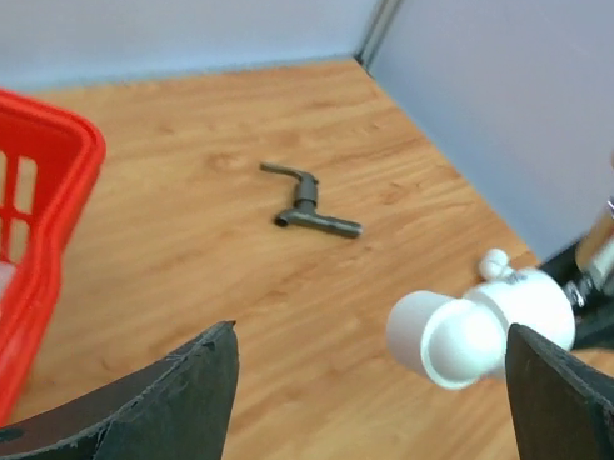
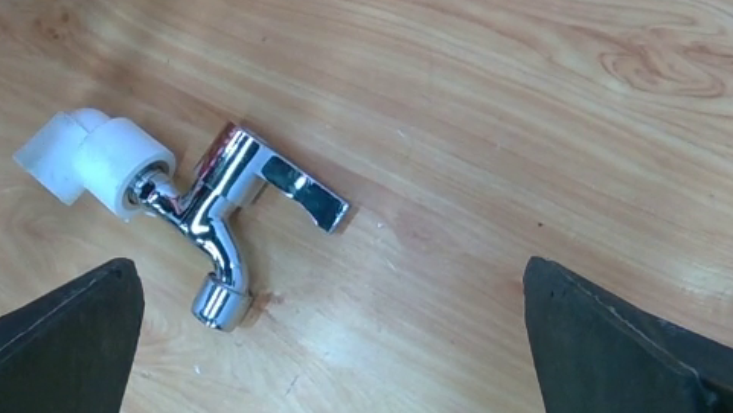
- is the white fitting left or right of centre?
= left
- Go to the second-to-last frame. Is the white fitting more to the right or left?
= right
